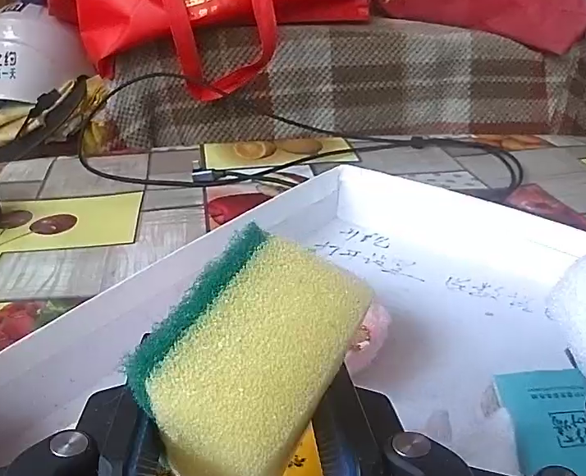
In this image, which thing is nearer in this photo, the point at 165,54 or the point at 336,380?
the point at 336,380

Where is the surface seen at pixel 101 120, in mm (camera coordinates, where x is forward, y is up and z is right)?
(627, 158, -253)

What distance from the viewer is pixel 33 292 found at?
0.285 meters

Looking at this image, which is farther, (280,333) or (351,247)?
(351,247)

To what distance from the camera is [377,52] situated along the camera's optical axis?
2.045 feet

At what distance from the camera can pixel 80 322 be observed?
20.2cm

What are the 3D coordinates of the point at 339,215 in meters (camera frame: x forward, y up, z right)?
(0.366, 0.016, 0.034)

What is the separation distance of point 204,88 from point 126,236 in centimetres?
29.8

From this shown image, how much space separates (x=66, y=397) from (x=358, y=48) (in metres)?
0.557

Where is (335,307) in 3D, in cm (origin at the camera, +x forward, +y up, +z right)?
(8.8, -1.2, 0.8)

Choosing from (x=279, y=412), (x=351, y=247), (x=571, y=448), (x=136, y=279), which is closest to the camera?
(x=279, y=412)

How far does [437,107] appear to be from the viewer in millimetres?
657

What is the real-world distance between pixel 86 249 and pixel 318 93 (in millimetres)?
401

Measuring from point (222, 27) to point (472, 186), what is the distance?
34.2cm

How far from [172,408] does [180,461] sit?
0.043 ft

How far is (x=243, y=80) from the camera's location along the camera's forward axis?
0.584m

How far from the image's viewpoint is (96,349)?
0.211m

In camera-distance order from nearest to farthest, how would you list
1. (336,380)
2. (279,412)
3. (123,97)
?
1. (279,412)
2. (336,380)
3. (123,97)

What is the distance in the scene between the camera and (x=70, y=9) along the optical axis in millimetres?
588

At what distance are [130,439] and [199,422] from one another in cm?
1.2

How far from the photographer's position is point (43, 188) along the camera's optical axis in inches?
17.00

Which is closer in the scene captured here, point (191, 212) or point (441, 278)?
point (441, 278)

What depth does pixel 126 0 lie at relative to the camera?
20.98 inches
